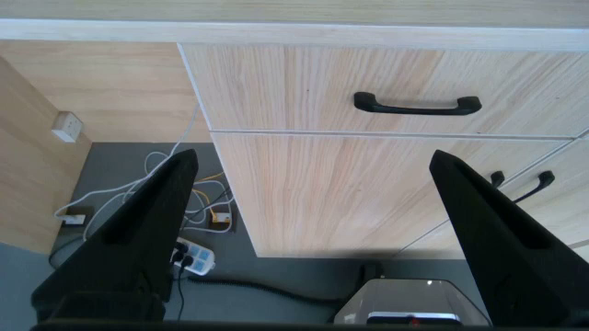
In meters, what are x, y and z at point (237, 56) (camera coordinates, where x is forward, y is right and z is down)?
(0.259, -0.050, -0.098)

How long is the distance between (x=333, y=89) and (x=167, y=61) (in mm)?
700

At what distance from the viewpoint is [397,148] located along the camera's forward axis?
1.302 feet

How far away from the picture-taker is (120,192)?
1.082 metres

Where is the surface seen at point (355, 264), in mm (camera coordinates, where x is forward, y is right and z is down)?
(1032, 200, 315)

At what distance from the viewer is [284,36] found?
0.240 meters

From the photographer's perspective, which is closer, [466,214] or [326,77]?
[466,214]

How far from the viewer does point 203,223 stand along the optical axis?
1.053 m

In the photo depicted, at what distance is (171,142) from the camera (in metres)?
1.167

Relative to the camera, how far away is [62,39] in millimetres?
245

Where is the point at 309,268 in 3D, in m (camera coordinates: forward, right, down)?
(1.019, 0.044, 0.327)

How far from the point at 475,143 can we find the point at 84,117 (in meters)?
1.169

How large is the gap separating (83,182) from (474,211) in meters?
1.289

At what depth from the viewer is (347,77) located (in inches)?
11.22

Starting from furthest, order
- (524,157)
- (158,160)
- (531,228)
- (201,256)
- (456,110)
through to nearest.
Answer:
(158,160), (201,256), (524,157), (456,110), (531,228)

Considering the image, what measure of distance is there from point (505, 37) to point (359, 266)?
895mm

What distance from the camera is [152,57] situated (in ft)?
2.701

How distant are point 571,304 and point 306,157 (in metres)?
0.355

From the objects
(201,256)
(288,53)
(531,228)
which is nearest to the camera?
(531,228)

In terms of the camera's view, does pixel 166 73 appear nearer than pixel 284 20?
No

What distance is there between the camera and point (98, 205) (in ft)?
3.477

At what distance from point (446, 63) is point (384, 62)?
0.184 ft
